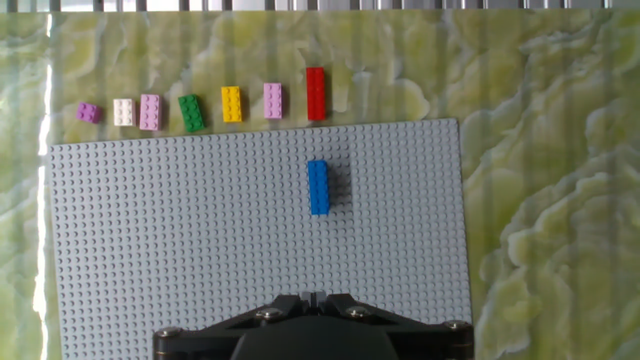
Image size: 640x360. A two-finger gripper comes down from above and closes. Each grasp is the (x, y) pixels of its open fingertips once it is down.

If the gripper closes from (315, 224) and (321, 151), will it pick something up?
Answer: Yes

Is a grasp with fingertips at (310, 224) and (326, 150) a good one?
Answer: Yes

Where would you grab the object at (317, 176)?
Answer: [[298, 188], [337, 185]]

